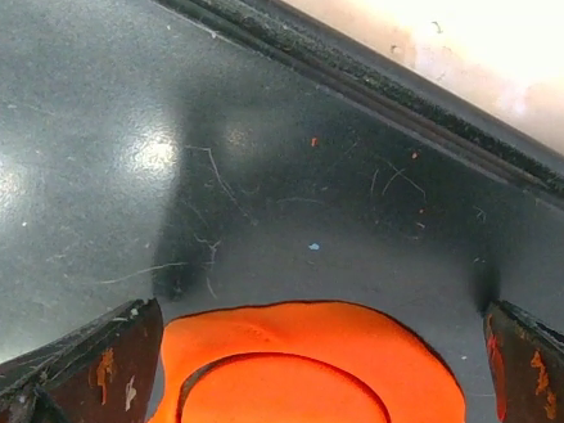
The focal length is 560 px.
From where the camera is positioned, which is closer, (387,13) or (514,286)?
(387,13)

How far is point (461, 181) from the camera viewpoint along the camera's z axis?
0.130 meters

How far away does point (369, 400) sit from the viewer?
0.534ft

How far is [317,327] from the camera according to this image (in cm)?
15.4

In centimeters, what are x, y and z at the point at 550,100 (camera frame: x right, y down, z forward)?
(6.0, -2.5, 11.9)

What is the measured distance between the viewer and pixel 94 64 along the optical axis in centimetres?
13.0

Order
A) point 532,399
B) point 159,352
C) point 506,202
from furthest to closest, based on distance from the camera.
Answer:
point 159,352
point 506,202
point 532,399

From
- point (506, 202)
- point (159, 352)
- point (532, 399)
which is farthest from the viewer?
point (159, 352)

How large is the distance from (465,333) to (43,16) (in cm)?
13.0

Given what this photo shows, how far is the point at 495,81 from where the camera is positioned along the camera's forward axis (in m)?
0.119

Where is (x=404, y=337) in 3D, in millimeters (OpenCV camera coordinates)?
(34, 35, 152)

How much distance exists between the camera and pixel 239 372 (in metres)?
0.165

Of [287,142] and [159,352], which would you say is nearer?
[287,142]

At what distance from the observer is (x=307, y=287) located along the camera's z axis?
0.494ft

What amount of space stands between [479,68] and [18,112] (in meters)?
0.107

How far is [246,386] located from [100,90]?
0.092m

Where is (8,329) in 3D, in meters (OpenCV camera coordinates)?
(-0.082, 0.036, 0.172)

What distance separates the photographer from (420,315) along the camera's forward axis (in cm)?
15.0

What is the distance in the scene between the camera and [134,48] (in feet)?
0.415

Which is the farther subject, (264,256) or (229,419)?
(229,419)

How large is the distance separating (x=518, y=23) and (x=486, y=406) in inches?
4.39

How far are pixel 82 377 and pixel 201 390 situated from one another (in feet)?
0.223
